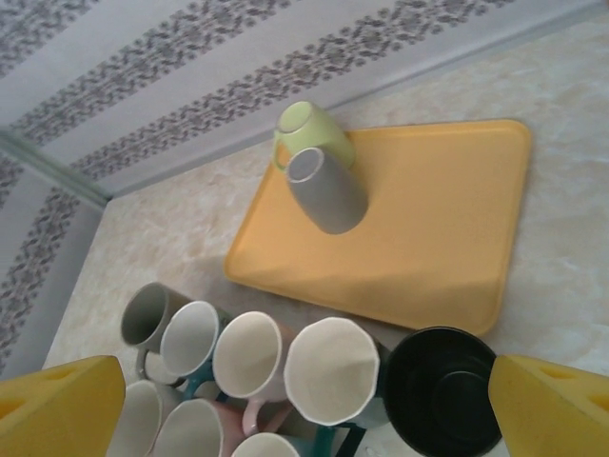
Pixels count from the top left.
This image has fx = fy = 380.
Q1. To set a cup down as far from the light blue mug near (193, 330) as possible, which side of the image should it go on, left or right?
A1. Right

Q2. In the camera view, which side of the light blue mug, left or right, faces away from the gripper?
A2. Left

